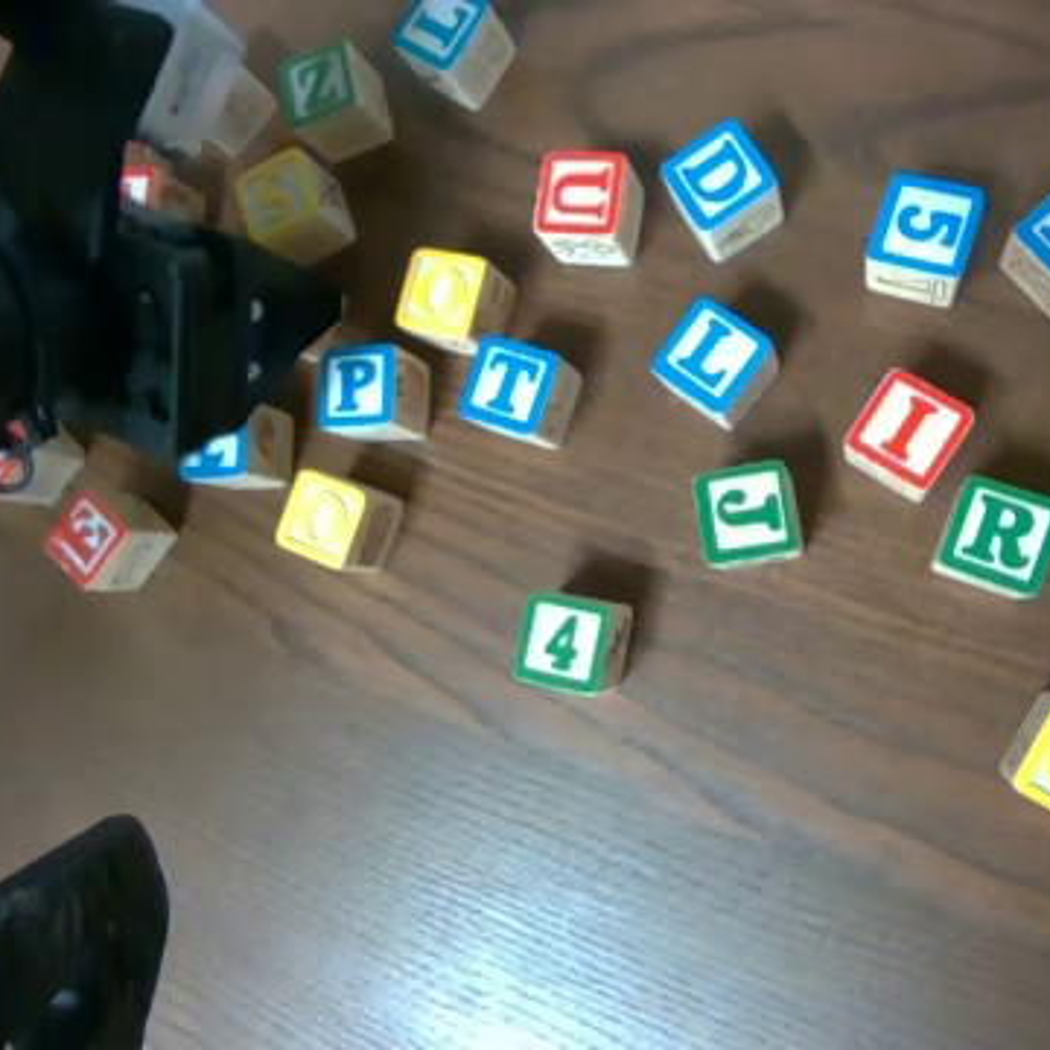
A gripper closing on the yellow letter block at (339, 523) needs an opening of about 4.0 cm.
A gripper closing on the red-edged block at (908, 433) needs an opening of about 2.9 cm.
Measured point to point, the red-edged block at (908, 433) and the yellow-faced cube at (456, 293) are 16.3 cm apart.
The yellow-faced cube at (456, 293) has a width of 4.0 cm.
